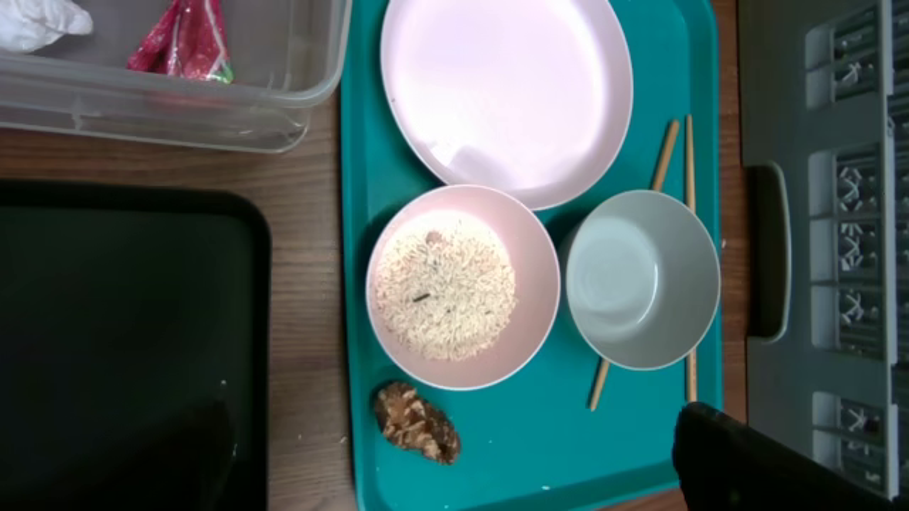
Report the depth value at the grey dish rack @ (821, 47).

approx. 0.350 meters

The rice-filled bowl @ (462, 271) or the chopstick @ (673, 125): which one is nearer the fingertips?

the rice-filled bowl

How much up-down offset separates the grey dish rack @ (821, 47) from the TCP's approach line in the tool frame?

up: 0.063 meters

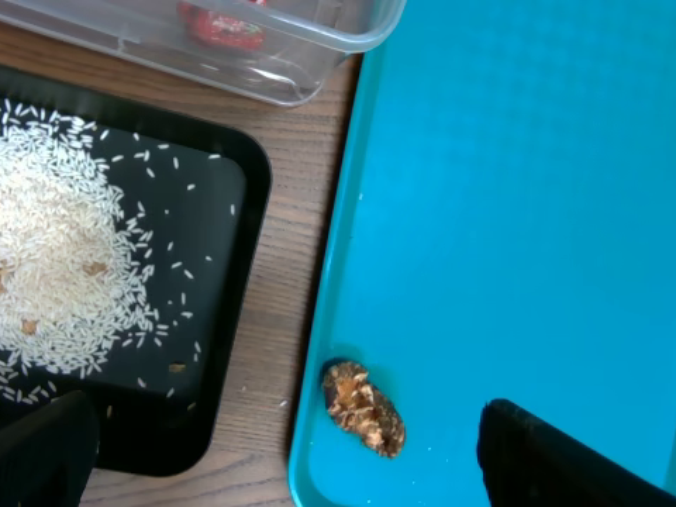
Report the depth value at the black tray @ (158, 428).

approx. 0.271 meters

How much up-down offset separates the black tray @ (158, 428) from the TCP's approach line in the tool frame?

down: 0.140 meters

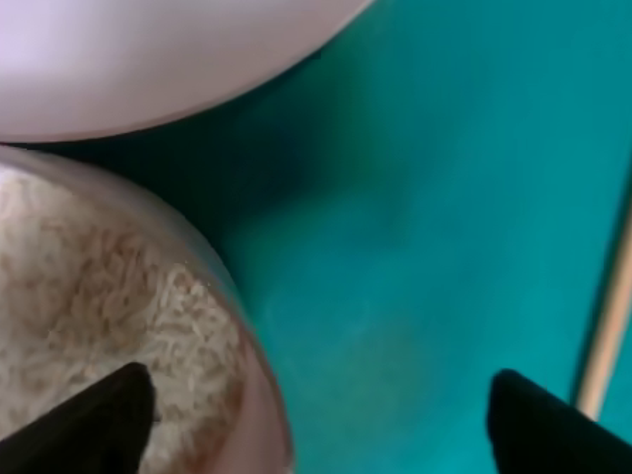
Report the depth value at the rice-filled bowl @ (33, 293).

approx. 0.101 meters

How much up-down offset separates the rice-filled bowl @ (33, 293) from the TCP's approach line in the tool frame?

up: 0.014 meters

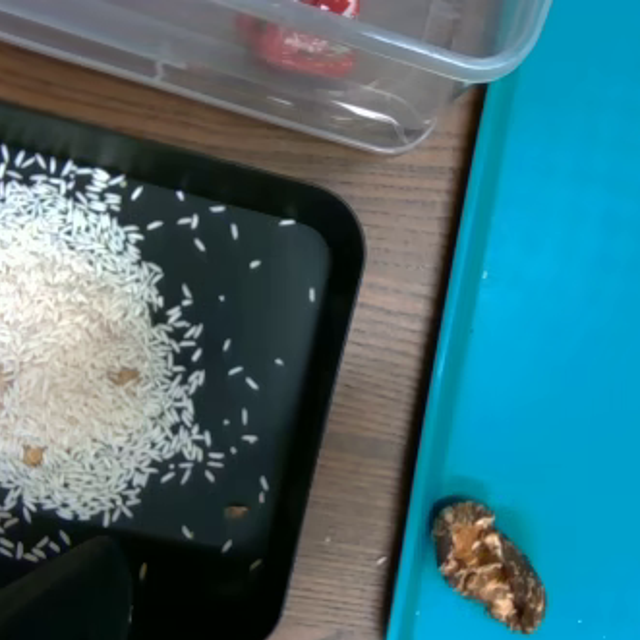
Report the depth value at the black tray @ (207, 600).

approx. 0.271 meters

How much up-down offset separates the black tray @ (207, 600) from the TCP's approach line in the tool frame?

down: 0.144 meters

